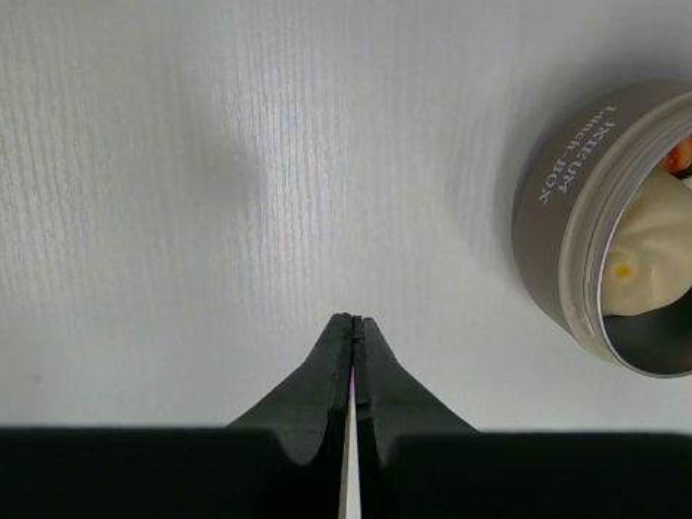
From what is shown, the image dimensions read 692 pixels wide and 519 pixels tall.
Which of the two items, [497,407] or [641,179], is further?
[497,407]

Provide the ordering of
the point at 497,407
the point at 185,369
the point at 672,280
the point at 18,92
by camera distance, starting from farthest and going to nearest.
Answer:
the point at 497,407 > the point at 185,369 > the point at 672,280 > the point at 18,92

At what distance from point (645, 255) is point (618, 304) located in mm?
21

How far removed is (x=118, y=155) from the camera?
18.8 cm

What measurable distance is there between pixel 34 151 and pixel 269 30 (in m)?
0.083

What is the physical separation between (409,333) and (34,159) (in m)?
0.155

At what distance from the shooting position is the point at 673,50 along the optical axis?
0.233 metres

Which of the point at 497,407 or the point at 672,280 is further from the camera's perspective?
the point at 497,407

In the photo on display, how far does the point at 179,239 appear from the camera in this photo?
204 millimetres

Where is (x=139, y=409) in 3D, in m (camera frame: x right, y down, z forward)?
(-0.080, 0.058, 0.226)

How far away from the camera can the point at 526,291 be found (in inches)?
10.15

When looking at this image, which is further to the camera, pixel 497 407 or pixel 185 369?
pixel 497 407

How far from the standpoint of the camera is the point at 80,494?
3.1cm

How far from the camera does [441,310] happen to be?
24.9 centimetres

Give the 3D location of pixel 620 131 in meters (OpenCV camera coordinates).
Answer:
(0.096, -0.045, 0.197)

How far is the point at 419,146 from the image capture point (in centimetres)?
21.7

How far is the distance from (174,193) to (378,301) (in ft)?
0.300

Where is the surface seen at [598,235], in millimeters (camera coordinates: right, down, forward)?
(86, -8, 193)

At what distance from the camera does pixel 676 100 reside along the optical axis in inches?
7.68

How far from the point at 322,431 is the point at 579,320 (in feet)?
0.539

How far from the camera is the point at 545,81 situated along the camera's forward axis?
0.727ft

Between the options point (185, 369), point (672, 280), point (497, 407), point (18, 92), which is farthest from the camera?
point (497, 407)

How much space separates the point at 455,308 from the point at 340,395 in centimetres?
16.7
